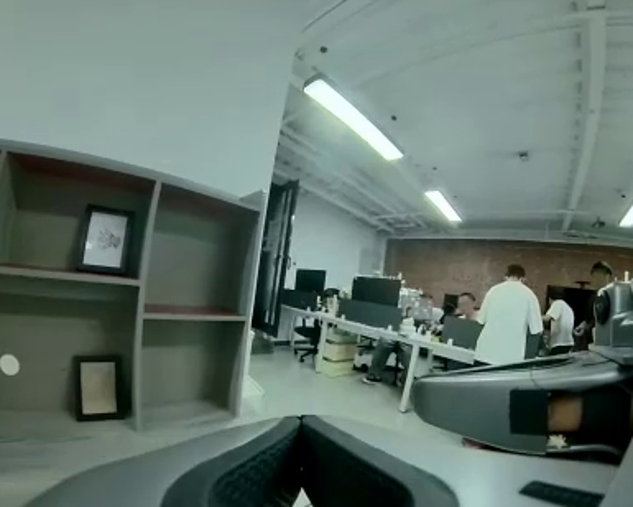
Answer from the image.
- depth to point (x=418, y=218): 4786 mm
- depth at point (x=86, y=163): 347 mm
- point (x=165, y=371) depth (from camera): 534 mm
